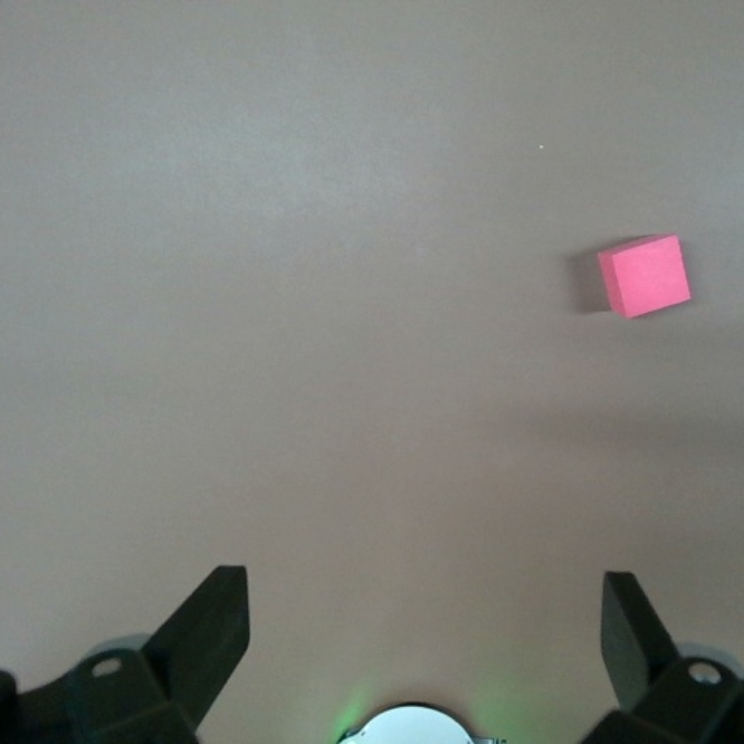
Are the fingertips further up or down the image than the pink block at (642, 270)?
down
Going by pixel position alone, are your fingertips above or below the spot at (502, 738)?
above
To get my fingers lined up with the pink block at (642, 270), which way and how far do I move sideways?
right by 17 centimeters
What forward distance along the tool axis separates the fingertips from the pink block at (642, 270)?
38 centimeters
